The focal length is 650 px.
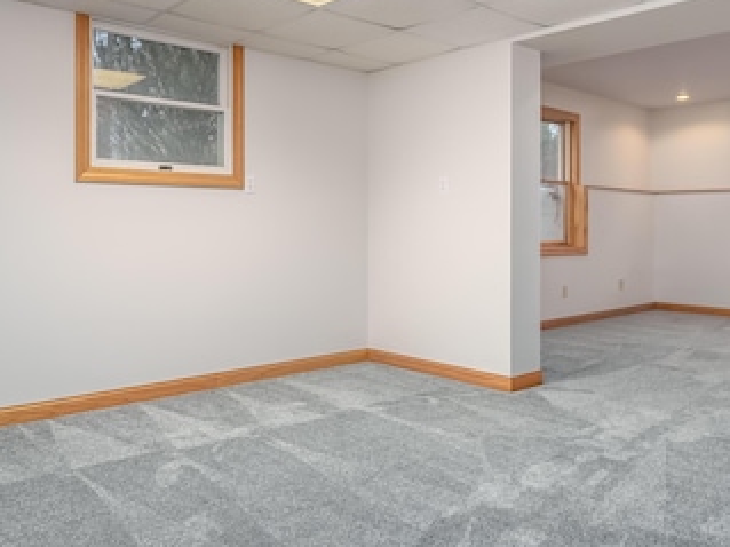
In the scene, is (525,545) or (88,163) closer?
(525,545)

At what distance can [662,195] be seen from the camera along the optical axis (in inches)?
337

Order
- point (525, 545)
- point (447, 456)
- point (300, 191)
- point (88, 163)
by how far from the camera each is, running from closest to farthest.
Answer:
point (525, 545), point (447, 456), point (88, 163), point (300, 191)

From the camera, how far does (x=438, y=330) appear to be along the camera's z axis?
16.2 feet

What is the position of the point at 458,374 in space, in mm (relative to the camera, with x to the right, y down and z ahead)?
(665, 704, 4781)

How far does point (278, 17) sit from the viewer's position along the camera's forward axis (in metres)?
3.83

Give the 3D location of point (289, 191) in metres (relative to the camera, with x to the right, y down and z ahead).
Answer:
(-0.57, -0.63, 4.86)

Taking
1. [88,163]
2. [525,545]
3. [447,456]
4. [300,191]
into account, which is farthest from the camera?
[300,191]

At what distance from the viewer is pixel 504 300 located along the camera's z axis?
14.7ft

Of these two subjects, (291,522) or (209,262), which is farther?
(209,262)

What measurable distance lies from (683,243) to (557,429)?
5.74 meters

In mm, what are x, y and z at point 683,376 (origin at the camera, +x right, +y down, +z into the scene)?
(2337, 739, 4964)

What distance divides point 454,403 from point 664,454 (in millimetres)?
1264

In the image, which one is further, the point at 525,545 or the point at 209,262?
the point at 209,262

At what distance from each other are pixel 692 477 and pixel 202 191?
323 centimetres

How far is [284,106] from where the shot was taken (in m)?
4.77

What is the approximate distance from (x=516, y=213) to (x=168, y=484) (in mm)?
2778

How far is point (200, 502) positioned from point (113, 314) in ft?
5.67

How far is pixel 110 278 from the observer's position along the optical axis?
4.01 m

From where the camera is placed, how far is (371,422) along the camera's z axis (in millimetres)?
3784

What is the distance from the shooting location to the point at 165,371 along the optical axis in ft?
14.1

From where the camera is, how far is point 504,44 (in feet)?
14.3

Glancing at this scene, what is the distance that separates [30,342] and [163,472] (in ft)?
4.32
